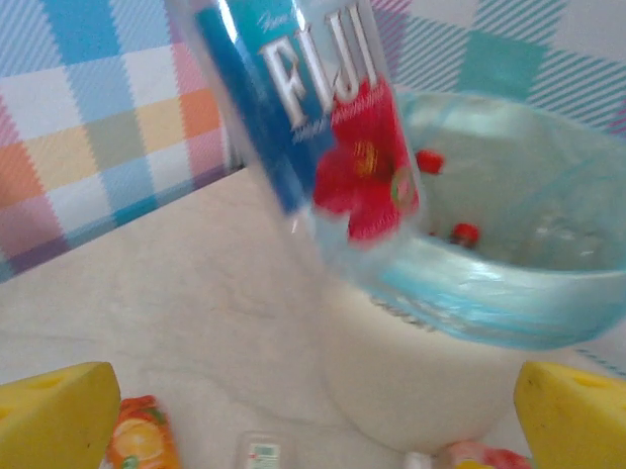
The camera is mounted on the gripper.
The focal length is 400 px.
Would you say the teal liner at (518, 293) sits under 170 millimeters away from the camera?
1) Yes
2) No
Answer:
2
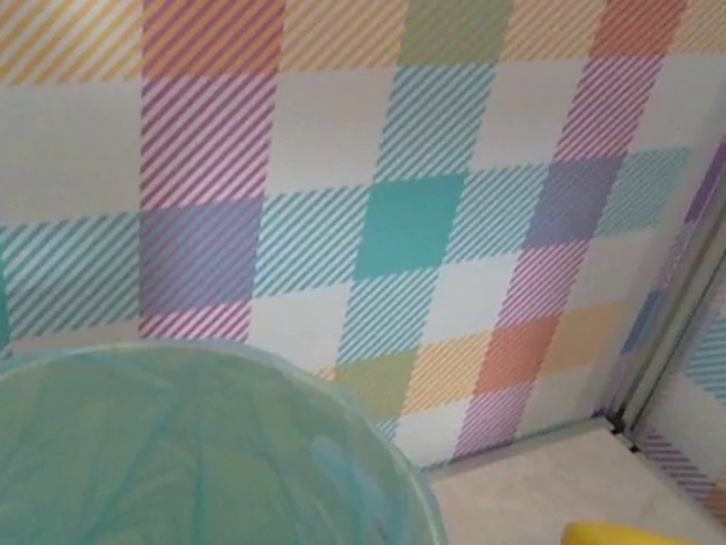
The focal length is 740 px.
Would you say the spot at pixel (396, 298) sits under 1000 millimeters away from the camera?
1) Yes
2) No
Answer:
1
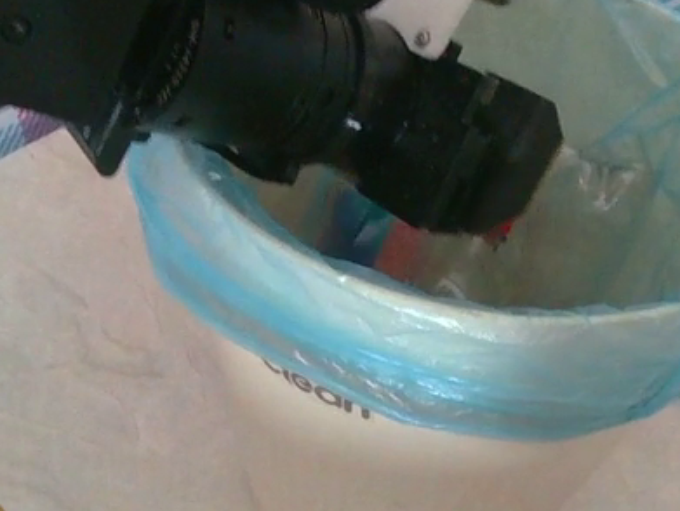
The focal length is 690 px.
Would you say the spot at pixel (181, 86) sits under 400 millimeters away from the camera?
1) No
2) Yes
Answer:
2
